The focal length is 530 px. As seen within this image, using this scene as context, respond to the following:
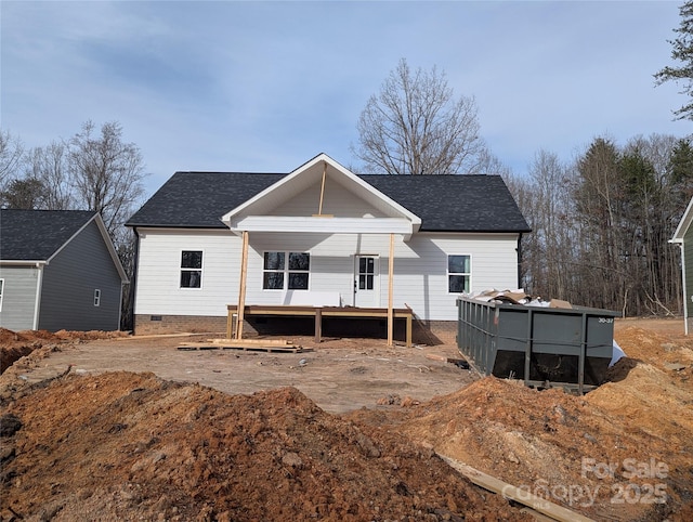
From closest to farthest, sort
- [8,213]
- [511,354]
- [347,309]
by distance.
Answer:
[511,354] < [347,309] < [8,213]

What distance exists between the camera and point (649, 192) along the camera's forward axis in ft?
114

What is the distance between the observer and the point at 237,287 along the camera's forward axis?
18.0 metres

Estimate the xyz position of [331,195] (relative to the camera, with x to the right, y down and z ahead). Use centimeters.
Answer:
(-50, -226, 1816)

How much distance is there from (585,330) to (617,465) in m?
3.39

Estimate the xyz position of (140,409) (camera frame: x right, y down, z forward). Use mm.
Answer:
(-2335, 1685, 5949)

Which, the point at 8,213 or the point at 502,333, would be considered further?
the point at 8,213

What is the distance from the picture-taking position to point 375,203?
57.7ft

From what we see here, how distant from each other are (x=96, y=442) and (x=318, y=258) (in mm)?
13069

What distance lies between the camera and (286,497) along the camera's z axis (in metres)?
3.63

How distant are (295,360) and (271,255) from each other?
21.0 ft

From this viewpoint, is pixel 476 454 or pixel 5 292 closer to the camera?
pixel 476 454

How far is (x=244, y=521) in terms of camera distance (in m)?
3.31

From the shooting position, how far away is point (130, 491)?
139 inches

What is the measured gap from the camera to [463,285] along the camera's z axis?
17750 millimetres

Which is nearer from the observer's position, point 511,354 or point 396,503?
point 396,503

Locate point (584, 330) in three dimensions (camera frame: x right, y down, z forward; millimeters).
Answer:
(3823, 1123, 8453)

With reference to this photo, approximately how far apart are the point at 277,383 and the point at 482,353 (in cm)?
387

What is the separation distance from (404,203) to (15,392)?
576 inches

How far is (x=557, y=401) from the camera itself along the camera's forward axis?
6957 millimetres

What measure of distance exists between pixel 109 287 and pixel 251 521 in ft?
84.3

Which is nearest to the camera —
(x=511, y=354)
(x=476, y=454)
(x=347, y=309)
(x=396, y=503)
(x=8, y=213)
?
(x=396, y=503)

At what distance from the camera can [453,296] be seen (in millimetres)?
17609
